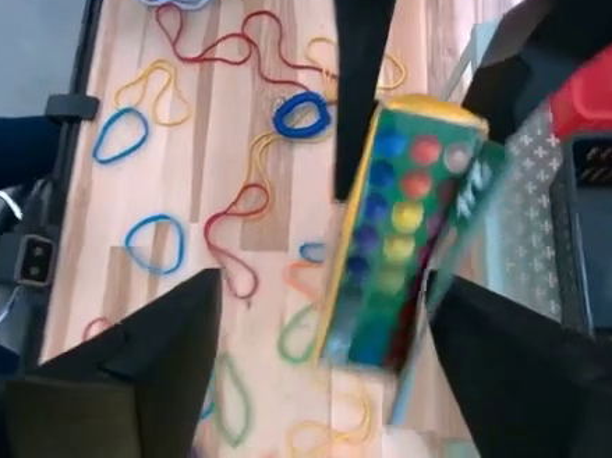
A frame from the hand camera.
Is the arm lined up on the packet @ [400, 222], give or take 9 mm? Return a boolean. false
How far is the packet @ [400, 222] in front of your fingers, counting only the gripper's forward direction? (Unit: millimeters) 6 mm
